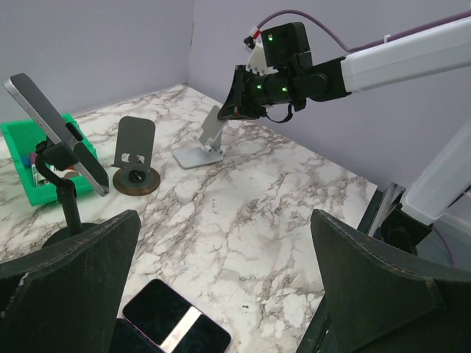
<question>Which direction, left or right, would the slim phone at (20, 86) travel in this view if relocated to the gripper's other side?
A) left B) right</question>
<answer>B)</answer>
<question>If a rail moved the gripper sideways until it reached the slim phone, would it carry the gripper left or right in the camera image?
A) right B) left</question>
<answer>B)</answer>
